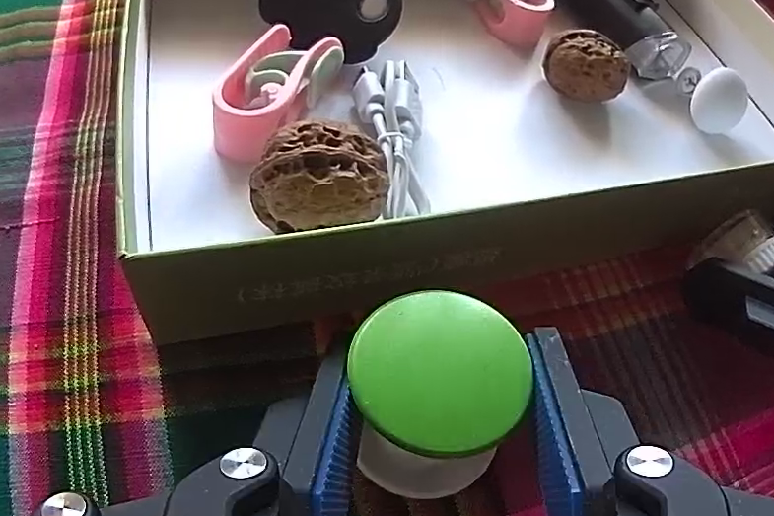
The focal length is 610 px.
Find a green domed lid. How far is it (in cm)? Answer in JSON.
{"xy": [439, 368], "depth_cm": 10.3}
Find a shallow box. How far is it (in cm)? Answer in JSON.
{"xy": [537, 199], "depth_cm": 12.6}
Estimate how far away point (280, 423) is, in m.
0.089
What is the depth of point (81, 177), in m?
0.149
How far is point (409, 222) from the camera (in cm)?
11.7
